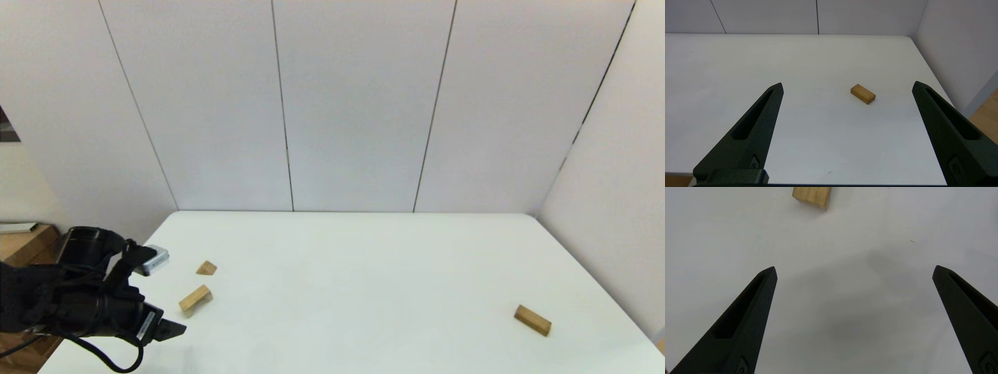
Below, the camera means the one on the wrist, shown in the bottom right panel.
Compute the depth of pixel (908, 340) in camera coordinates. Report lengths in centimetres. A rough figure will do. The camera is 22 centimetres from pixel (908, 340).
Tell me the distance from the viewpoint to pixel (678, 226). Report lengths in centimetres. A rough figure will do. Pixel (678, 226) sits about 21 centimetres away.
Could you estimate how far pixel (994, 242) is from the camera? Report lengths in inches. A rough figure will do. The depth is 8 inches.
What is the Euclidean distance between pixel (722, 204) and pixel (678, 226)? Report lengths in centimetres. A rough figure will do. 5 centimetres or so.
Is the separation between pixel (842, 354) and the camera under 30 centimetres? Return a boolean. True
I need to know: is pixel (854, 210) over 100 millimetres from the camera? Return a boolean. True
